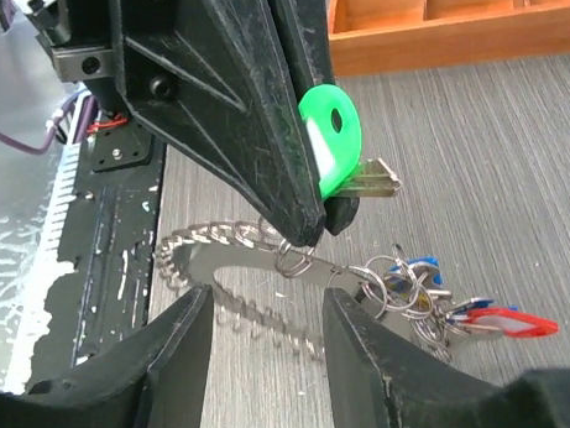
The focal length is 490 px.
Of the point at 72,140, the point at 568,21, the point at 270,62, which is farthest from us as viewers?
the point at 72,140

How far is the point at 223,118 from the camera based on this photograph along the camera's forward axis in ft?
0.456

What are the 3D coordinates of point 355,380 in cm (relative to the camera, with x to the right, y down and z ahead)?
(1.3, 3.1, 9.0)

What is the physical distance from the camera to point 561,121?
40.0cm

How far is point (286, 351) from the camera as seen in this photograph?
13.97 inches

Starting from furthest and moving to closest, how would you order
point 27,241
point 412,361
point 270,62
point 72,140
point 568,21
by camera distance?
point 72,140, point 27,241, point 568,21, point 270,62, point 412,361

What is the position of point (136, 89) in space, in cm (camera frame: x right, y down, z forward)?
(-4.7, -3.9, 15.4)

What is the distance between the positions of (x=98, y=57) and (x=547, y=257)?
0.319 m

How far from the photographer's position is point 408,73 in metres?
0.474

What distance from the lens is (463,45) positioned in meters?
0.444

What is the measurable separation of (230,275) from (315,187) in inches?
11.55

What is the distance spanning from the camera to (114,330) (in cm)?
40.3

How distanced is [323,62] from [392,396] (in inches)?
3.34

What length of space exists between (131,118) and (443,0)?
1.137 ft

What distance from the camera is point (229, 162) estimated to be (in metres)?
0.141

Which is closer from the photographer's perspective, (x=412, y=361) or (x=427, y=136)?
(x=412, y=361)

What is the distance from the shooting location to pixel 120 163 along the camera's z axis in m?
0.503

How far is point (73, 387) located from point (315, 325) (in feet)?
0.984

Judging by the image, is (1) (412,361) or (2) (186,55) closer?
(1) (412,361)

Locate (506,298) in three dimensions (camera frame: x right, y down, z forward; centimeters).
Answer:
(15.3, 5.9, 33.5)

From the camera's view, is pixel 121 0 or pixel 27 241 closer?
pixel 121 0

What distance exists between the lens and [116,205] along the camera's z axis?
481 millimetres

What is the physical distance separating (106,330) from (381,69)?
35.0 cm
